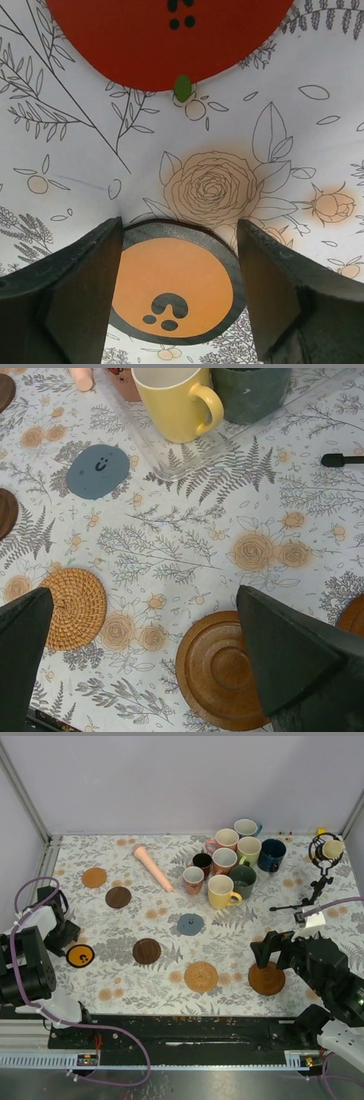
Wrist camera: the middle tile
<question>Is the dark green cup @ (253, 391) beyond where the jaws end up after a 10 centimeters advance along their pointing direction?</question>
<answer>Yes.</answer>
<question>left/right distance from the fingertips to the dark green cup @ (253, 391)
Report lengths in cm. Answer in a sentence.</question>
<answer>I need to move sideways to line up with the dark green cup @ (253, 391), and the move is 11.5 centimeters to the right.</answer>
